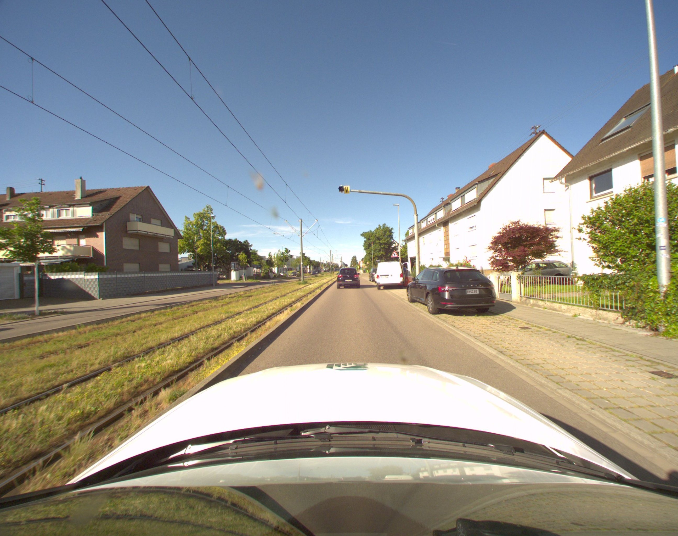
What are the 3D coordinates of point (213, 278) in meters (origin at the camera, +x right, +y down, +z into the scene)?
(-16.13, 1.46, 31.31)

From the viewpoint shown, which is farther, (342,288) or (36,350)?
(342,288)

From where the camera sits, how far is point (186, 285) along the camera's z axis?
26.8m

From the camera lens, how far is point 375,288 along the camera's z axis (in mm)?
19568

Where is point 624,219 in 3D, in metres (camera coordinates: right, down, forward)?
(6.21, -1.02, 5.61)

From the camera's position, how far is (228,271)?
56.3 m

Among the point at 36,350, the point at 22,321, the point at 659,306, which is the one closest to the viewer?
the point at 659,306

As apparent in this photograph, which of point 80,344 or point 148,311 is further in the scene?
point 148,311

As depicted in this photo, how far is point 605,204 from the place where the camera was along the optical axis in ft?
20.2

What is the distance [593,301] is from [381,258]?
60.5 meters

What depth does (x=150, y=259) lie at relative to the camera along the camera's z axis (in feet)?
98.3

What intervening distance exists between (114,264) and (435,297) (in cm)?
3145

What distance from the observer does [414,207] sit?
13172mm

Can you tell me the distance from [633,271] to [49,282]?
2943 centimetres

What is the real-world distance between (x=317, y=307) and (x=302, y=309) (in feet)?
2.28

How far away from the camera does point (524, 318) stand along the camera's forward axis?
6627 millimetres

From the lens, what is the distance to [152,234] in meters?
29.0

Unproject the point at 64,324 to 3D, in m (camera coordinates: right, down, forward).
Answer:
(-9.27, 1.90, 8.43)

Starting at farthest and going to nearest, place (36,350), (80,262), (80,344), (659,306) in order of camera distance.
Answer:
(80,262), (80,344), (36,350), (659,306)

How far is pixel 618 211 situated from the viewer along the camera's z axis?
5.55 meters

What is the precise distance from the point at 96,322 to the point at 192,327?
418cm

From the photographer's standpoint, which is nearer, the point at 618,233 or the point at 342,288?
the point at 618,233

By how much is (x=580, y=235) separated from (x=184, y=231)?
50.9 metres
